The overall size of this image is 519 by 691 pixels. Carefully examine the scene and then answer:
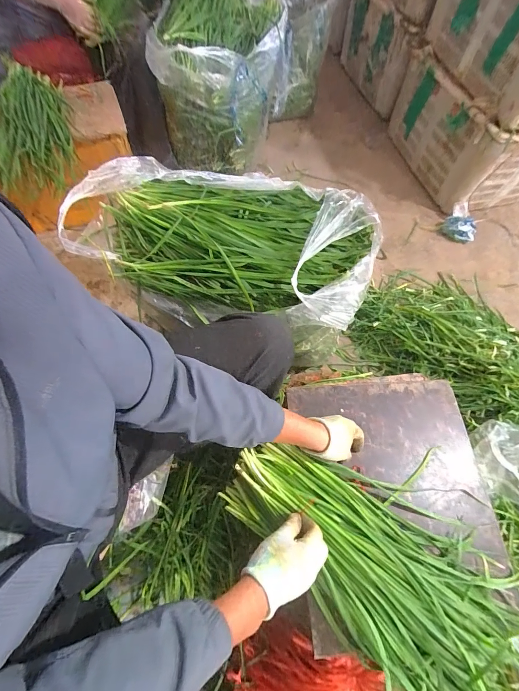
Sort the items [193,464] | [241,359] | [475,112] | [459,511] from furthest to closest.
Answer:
[475,112]
[193,464]
[459,511]
[241,359]

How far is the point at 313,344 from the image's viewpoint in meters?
0.75

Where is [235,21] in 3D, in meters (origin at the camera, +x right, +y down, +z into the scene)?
(-0.081, -1.078, 1.063)

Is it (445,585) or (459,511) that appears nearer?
(445,585)

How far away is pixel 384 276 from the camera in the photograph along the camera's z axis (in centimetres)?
124.6

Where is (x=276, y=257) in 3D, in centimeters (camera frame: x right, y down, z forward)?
(3.5, -18.1, 65.5)

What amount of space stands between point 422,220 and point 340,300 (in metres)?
1.09

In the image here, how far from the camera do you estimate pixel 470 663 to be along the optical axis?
18.17 inches

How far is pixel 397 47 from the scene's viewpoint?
1528mm

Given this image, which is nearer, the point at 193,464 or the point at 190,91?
the point at 193,464

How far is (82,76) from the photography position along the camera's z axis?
1170 mm

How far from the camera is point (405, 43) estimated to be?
56.16 inches

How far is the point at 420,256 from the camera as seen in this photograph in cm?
129.7

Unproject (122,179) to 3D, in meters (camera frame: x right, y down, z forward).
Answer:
(-0.270, -0.329, 0.631)

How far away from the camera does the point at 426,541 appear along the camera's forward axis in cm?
57.3

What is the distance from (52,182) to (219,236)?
0.60m

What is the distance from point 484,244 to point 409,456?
44.91 inches

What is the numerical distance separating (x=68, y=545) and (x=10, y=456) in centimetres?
12.7

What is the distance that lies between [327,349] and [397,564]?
507 mm

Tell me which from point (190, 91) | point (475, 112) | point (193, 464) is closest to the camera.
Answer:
point (193, 464)

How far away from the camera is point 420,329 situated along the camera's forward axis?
0.98 meters

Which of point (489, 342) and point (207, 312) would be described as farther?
point (489, 342)

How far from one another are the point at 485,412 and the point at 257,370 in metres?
0.71
